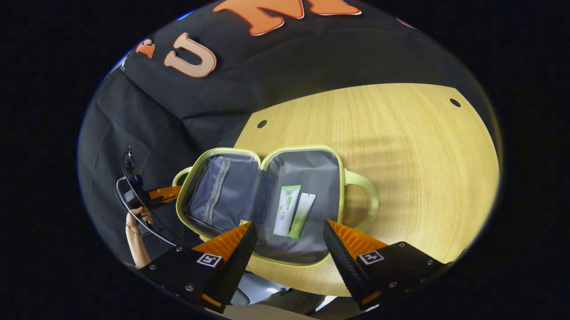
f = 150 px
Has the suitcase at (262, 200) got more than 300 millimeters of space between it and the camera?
Yes.
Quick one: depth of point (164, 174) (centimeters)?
Around 71.8 centimeters.
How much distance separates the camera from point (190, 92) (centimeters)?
It's 54.9 centimeters away.
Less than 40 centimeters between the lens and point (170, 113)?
No.
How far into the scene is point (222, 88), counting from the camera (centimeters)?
Roughly 55.7 centimeters.
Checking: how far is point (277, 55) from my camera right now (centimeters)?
37.1 centimeters, roughly.
